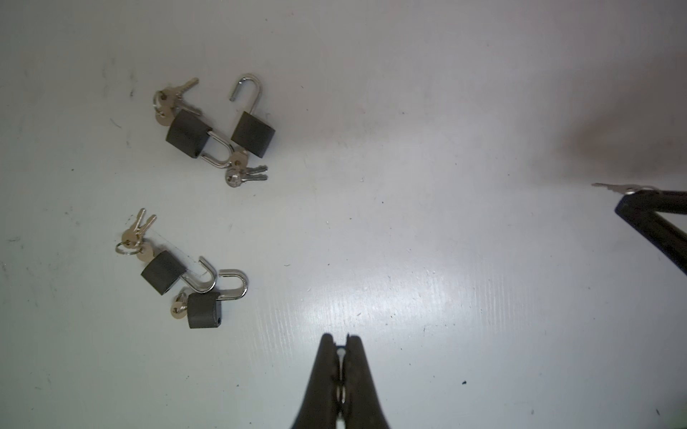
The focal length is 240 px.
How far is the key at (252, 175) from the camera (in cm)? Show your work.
Physical span ≈ 4.1 cm
Edges: (225, 177), (267, 175)
Span in pixels = √((267 - 225)² + (177 - 175)²) = 42 px
Depth = focal length · physical span / span in pixels = 240 · 4.1 / 42 = 23.4 cm
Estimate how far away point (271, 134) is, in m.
0.224
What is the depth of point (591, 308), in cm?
25.5
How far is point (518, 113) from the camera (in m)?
0.233
